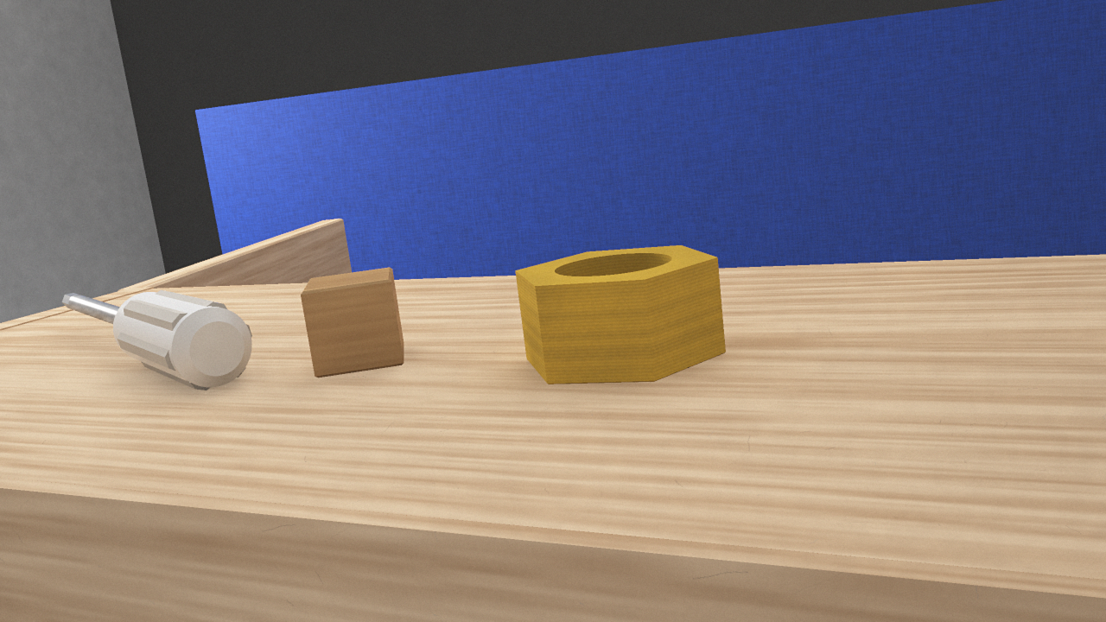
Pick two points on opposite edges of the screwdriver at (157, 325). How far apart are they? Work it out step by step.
True size ≈ 1.9 cm
Endpoints: (141, 362), (172, 292)
Size in pixels = √((172 - 141)² + (362 - 292)²) = 77 px
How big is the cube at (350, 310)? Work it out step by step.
True size ≈ 2.3 cm
Endpoints: (345, 274), (360, 371)
Size in pixels = √((360 - 345)² + (371 - 274)²) = 98 px
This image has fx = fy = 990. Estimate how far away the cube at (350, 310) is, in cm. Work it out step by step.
Distance from the camera = focal length · true size / size in pixels = 990 · 2.3 / 98 = 23.2 cm
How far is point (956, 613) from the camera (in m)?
0.11
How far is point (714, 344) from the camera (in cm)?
20.4
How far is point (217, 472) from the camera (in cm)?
17.1
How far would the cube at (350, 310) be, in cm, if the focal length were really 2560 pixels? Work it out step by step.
Distance from the camera = focal length · true size / size in pixels = 2560 · 2.3 / 98 = 60.1 cm
